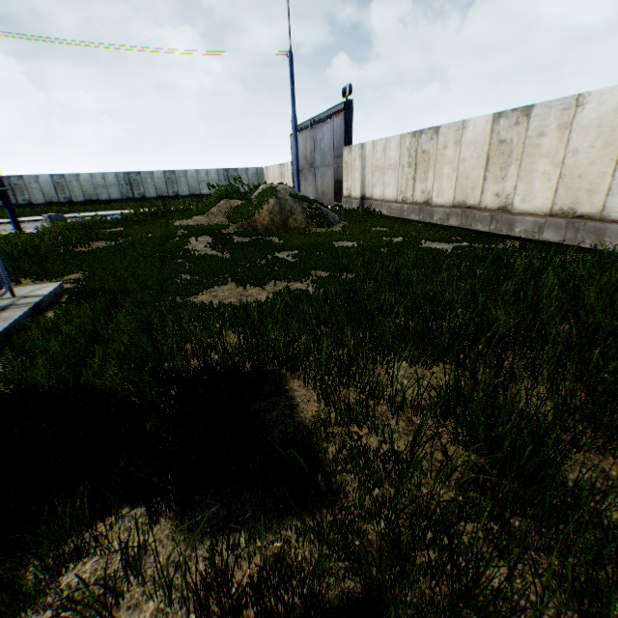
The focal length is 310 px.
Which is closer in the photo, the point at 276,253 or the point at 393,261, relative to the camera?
the point at 393,261

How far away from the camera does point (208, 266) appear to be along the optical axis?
297 inches

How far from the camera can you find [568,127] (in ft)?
26.4

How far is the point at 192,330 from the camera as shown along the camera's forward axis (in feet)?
14.5

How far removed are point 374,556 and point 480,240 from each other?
34.0 feet

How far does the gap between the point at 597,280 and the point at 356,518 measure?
586 cm

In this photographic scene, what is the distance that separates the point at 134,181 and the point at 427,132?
34.4 metres

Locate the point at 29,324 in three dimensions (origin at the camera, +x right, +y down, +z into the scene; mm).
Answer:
(-4552, 259, 5031)

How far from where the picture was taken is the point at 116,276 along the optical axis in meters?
7.00

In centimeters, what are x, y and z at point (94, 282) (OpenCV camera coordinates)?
(-483, -60, 695)

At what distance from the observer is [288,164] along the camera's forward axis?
29969 millimetres

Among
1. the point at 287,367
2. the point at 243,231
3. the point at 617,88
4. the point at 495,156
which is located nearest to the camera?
the point at 287,367

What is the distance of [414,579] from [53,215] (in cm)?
2300

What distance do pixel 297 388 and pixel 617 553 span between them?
2.60m

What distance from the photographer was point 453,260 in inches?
305

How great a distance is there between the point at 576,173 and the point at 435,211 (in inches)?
202

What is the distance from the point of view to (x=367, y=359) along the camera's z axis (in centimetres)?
349

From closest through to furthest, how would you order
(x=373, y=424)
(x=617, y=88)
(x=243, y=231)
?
(x=373, y=424) → (x=617, y=88) → (x=243, y=231)

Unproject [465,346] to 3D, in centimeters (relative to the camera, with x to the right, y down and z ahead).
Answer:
(205, 48, 403)

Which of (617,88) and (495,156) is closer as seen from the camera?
(617,88)

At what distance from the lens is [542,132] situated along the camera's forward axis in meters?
8.65

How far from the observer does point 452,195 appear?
1197 centimetres
